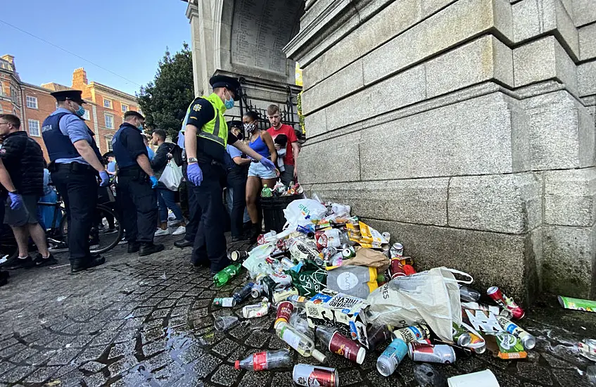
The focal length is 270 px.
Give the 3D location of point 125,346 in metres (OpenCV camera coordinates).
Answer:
(-1.22, 1.08, 1.88)

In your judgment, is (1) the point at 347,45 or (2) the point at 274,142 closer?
(1) the point at 347,45

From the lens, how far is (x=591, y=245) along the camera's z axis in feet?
6.76

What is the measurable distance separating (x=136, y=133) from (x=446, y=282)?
15.8ft

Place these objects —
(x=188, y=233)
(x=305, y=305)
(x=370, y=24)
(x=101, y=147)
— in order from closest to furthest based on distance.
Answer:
(x=305, y=305), (x=370, y=24), (x=188, y=233), (x=101, y=147)

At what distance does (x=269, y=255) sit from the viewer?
2930 millimetres

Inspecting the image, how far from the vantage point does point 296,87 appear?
30.6 ft

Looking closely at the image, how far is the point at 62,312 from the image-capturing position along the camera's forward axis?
2504mm

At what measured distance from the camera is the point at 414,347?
5.13 ft

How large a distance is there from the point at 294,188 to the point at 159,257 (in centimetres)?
239

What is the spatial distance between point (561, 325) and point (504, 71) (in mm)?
1959

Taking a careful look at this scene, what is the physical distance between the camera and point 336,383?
1.36 m

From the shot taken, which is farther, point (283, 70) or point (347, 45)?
point (283, 70)

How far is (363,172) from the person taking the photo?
3.21m

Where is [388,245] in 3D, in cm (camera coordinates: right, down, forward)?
(93, 54, 275)

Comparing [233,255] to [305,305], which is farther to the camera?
[233,255]

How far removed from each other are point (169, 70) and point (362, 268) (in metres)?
19.9

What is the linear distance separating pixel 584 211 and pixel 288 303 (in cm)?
240

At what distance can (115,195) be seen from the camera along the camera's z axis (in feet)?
20.7

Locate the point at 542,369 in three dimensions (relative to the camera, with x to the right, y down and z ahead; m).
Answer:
(1.30, 0.94, 1.41)

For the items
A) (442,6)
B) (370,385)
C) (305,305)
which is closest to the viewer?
(370,385)

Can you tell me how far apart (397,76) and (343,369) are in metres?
2.73

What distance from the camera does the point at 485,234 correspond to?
210 centimetres
